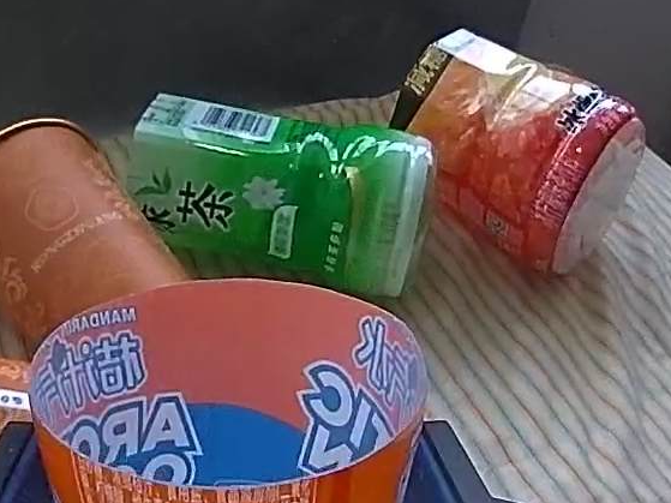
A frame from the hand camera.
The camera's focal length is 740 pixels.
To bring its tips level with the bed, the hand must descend 100 mm.
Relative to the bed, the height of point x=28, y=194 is 62 mm.
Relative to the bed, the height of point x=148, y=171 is 43 mm.
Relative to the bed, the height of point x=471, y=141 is 54 mm.
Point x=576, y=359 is 0 mm above the bed.
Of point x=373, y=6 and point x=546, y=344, point x=373, y=6 is higher.
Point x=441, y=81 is 67 mm above the bed.
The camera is 212 mm above the bed.
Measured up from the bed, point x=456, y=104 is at 63 mm.
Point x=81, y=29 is 44 mm above the bed.
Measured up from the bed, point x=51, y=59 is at 29 mm.
